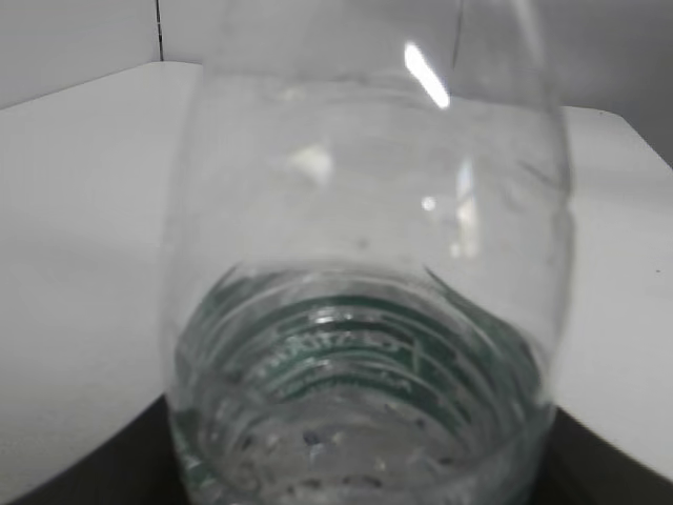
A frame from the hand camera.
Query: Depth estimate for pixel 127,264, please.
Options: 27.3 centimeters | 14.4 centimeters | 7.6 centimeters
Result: 27.3 centimeters
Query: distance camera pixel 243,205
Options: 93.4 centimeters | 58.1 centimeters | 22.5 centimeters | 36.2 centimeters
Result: 36.2 centimeters
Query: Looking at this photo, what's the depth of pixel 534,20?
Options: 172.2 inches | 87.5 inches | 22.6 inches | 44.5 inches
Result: 22.6 inches
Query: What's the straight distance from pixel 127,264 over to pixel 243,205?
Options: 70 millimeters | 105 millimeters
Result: 105 millimeters
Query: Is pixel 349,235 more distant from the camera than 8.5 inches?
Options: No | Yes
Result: Yes
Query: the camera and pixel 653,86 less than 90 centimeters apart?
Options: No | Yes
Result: Yes
